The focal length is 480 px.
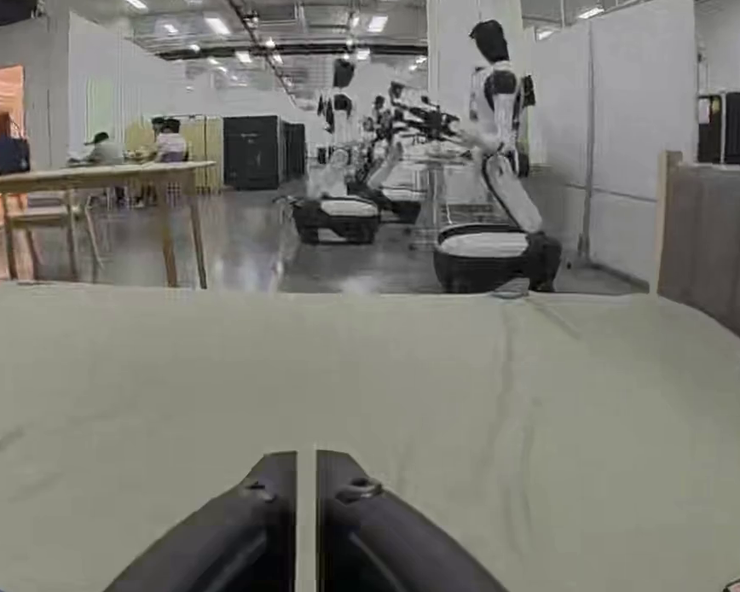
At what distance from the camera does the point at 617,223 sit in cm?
294.5

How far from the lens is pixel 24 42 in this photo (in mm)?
5242

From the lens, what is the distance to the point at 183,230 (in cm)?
468.7

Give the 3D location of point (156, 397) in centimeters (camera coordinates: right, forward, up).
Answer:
(-29.7, 63.0, -14.9)

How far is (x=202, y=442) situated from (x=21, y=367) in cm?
40.1

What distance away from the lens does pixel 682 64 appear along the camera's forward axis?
7.075 feet

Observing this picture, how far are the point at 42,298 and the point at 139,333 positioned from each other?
417mm

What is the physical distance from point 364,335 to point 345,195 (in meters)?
3.311

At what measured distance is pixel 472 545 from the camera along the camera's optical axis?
40.6 centimetres

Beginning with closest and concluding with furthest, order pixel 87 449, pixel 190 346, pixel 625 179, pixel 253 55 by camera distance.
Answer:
pixel 87 449, pixel 190 346, pixel 625 179, pixel 253 55

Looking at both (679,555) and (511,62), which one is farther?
(511,62)

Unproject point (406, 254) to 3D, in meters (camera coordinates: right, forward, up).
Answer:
(0.278, 3.671, 0.311)

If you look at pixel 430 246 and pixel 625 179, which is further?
pixel 430 246

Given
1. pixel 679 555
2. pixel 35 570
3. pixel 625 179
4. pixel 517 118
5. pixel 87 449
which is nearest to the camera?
pixel 35 570

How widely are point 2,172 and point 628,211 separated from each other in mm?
3756

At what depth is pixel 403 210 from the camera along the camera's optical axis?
4857mm

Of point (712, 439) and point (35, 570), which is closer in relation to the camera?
point (35, 570)

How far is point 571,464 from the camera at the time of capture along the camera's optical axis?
0.521 metres

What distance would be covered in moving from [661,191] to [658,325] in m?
0.404

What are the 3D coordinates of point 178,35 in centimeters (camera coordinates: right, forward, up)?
(-319.6, 699.9, 444.9)

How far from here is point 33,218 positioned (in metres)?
2.599

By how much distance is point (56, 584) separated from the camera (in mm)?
298

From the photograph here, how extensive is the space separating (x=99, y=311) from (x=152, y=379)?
38.9 cm
